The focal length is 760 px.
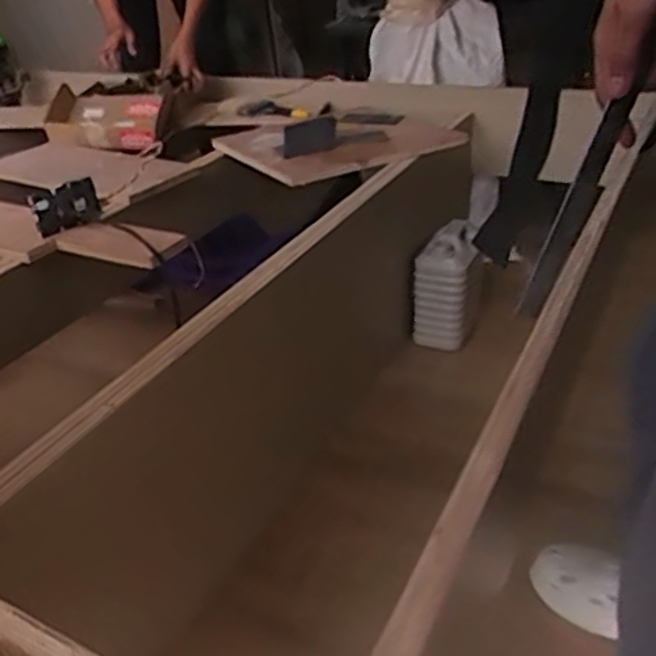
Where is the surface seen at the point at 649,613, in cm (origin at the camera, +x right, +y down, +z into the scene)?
(19.9, 17.8, 50.4)

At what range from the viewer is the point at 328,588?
3.524 ft

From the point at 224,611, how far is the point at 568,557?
460 millimetres

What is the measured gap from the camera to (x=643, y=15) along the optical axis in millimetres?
505

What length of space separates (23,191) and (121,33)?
0.585 metres

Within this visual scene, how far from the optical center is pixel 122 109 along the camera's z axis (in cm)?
164.7

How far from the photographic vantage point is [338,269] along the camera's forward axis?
5.434ft

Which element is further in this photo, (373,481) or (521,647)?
(373,481)

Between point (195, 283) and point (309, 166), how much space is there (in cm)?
46.4

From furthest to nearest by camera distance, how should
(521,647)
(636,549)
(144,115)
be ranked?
(144,115) > (521,647) > (636,549)

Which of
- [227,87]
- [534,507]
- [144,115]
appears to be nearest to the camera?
[534,507]

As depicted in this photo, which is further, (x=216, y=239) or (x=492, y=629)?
(x=216, y=239)

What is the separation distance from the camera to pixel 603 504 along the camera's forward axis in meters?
1.216

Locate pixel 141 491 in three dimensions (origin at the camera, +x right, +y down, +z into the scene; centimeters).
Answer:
(-32.4, 28.3, 129.4)

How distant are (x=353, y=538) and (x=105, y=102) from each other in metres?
1.141

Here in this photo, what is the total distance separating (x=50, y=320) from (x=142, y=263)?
0.210 m

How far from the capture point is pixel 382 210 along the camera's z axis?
1.586 metres

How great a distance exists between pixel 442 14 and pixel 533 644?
4.187 feet

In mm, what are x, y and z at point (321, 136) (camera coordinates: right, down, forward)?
(-13, -356, 1393)

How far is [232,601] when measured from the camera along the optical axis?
1066 millimetres

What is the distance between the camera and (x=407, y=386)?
150.5 centimetres

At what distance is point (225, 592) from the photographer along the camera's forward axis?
3.550 feet

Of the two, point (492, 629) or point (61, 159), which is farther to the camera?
point (61, 159)
